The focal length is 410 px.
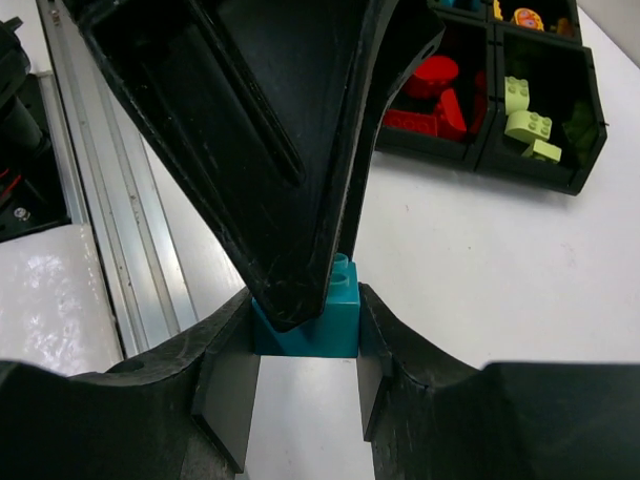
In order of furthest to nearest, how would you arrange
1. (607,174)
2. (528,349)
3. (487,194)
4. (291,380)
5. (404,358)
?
(607,174) > (487,194) > (528,349) > (291,380) > (404,358)

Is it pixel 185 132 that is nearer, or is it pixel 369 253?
pixel 185 132

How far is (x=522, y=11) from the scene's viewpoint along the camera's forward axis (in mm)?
570

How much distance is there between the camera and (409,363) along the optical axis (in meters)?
0.077

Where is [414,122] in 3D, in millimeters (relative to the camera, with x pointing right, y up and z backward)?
(108, 134, -469)

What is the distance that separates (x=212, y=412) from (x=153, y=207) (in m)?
0.369

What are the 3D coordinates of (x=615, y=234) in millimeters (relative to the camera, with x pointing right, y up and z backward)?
(336, 6, -461)

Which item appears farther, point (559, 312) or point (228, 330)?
point (559, 312)

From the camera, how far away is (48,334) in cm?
34.2

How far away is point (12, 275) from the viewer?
0.359 meters

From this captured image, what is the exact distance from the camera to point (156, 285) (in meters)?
0.382

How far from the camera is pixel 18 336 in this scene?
340mm

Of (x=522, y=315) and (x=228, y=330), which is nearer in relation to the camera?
(x=228, y=330)

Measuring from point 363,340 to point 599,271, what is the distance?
0.436 meters

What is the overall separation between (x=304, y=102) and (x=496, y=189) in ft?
1.407

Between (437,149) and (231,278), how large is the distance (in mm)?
253

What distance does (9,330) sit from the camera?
0.341 metres

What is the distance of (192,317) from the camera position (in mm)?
371

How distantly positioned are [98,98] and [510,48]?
0.490 meters

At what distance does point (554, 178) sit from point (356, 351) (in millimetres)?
416

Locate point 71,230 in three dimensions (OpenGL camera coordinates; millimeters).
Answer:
(-230, 9, -382)

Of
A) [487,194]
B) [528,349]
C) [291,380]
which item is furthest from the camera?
[487,194]

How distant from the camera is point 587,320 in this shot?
0.410m
